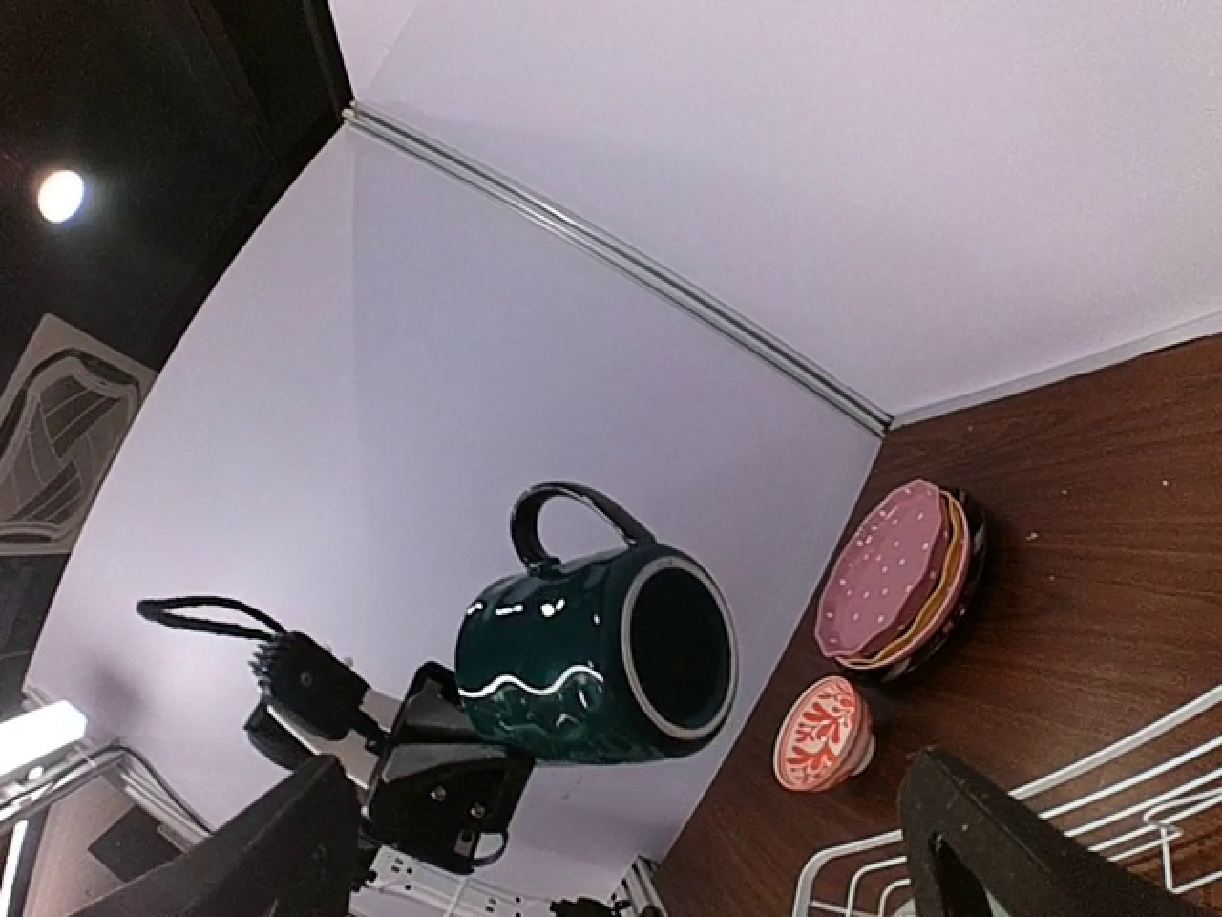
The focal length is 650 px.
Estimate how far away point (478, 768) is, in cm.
24.3
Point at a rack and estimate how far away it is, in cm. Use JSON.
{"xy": [1138, 801], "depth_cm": 25.8}
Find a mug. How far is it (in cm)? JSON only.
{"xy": [600, 658], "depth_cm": 20.5}
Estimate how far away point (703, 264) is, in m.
0.831
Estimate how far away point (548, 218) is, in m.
0.875
